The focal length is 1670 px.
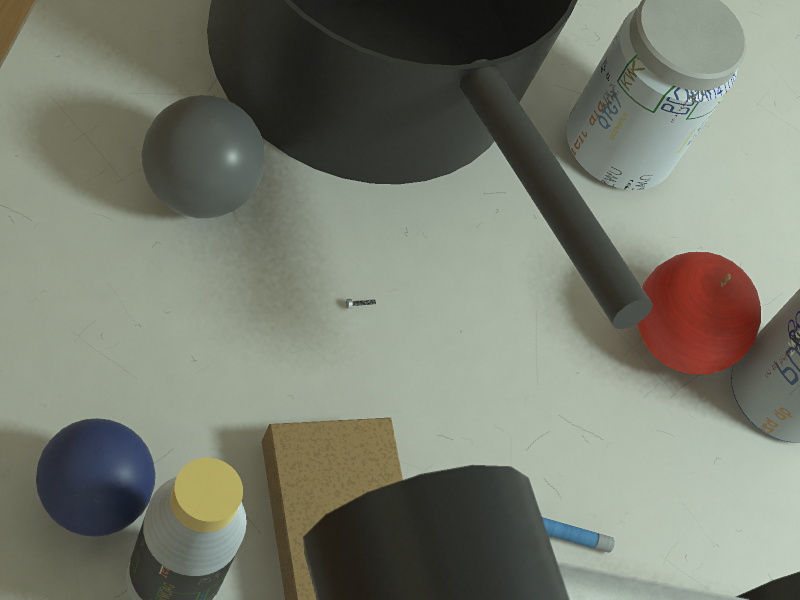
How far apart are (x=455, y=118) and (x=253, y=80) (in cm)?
11.6

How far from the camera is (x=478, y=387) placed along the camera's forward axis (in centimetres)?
92.0

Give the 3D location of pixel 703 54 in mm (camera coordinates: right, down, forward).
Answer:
(168, -136, 925)

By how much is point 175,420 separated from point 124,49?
9.38 inches

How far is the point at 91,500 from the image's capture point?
2.558 ft

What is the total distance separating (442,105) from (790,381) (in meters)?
0.241

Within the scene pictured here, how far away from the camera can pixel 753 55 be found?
1099 mm

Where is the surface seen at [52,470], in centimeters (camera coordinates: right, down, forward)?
(-16.3, 8.0, 78.4)

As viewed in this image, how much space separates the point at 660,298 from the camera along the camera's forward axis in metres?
0.921

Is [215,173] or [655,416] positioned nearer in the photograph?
[215,173]

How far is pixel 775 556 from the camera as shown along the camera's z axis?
91.5 cm

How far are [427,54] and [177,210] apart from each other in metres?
0.210

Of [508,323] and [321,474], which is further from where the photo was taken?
[508,323]

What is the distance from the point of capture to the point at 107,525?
2.592 feet

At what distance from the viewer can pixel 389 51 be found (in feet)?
3.333

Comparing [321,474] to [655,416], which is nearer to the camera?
[321,474]

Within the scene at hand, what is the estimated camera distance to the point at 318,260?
934 mm

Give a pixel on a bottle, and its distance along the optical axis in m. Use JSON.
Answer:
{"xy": [189, 534], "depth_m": 0.732}
